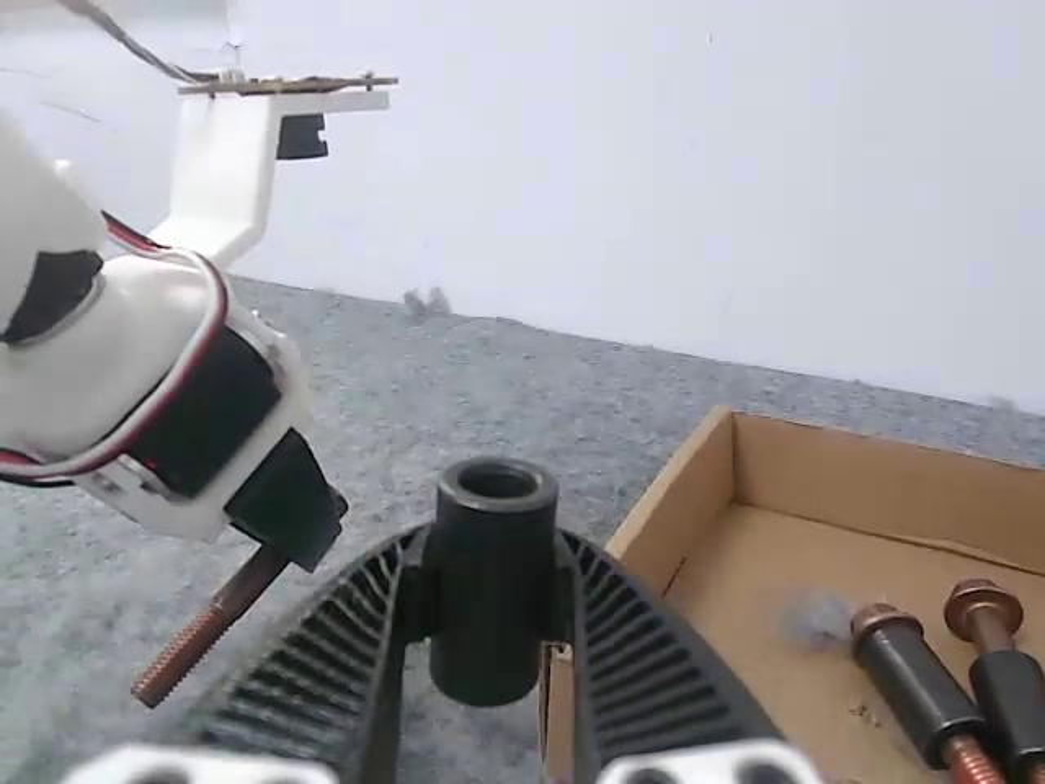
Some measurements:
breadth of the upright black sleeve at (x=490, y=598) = 19 millimetres.
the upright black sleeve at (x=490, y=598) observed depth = 108 millimetres.
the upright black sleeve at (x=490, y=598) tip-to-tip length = 38 millimetres.
